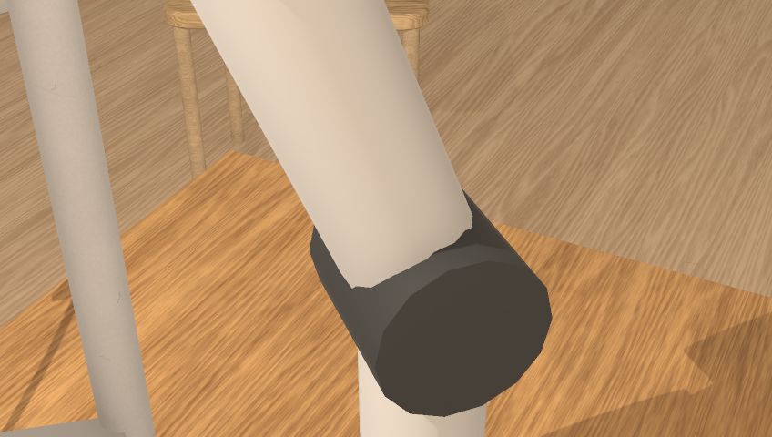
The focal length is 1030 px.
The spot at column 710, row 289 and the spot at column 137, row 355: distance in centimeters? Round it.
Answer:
about 57 cm
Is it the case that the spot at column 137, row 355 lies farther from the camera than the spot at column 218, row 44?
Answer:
no
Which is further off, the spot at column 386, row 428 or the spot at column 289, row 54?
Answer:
the spot at column 386, row 428
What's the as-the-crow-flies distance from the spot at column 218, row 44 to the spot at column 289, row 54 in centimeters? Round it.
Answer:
about 3 cm
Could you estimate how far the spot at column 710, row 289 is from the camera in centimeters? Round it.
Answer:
about 77 cm
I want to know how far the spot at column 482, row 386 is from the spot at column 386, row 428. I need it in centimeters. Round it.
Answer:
about 6 cm
